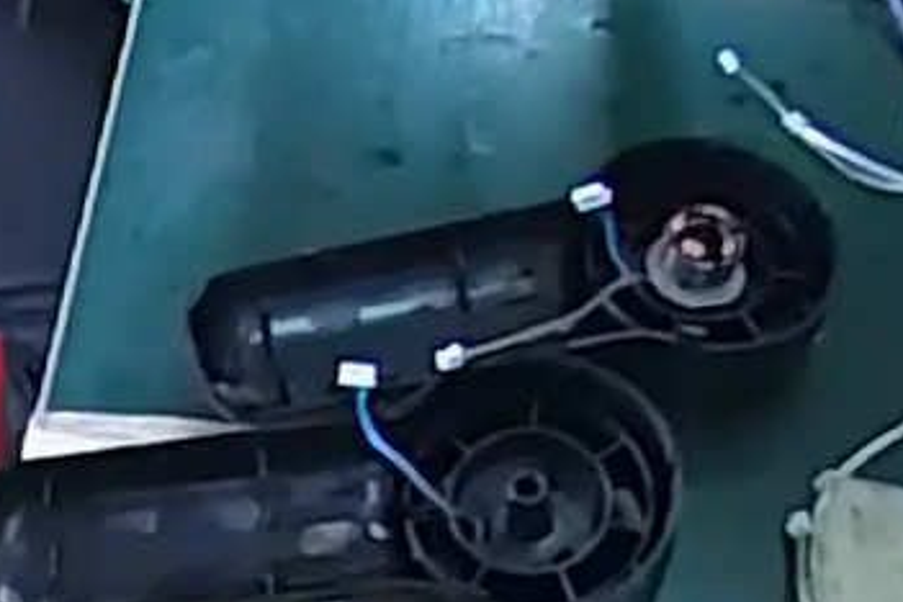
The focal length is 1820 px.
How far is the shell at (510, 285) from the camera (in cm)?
42.6
